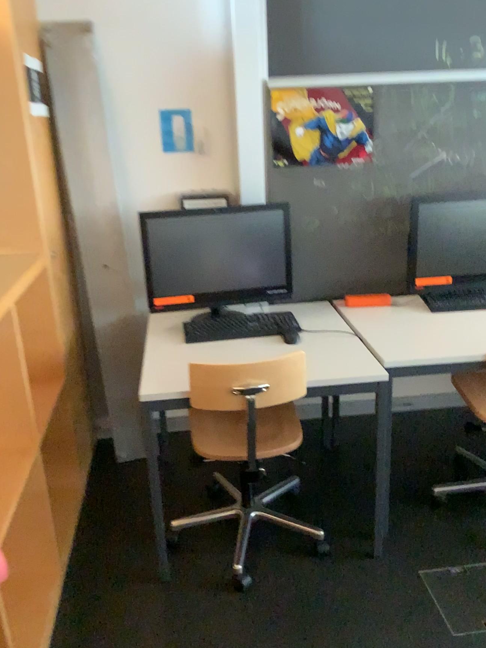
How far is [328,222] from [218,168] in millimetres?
571

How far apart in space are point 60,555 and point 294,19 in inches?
89.0

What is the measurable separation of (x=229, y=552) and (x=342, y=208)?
4.84 feet

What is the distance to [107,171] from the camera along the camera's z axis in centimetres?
258

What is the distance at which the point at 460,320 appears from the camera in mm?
2366

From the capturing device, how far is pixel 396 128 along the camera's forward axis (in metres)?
2.50

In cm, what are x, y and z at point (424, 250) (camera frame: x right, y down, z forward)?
(75, -30, 248)

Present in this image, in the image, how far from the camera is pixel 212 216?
2.32m

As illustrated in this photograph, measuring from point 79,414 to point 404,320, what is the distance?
1.46 metres

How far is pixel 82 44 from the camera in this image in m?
2.46

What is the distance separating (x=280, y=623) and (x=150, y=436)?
0.80 meters

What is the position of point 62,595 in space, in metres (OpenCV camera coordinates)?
(-0.62, 0.93, 2.07)

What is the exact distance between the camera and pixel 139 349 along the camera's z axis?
2685mm

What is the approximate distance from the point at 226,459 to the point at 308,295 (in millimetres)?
894

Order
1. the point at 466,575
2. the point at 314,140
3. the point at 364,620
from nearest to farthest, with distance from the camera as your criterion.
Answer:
the point at 364,620 < the point at 466,575 < the point at 314,140

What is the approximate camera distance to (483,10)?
2487 mm

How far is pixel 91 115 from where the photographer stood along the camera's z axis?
2.51 metres

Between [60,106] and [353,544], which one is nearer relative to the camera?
[353,544]

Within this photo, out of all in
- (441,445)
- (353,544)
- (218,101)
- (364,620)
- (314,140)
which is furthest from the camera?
(441,445)

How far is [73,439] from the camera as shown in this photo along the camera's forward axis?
2.53 meters

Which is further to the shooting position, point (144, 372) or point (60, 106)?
point (60, 106)

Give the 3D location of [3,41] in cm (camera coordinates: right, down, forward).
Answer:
(-81, -96, 202)
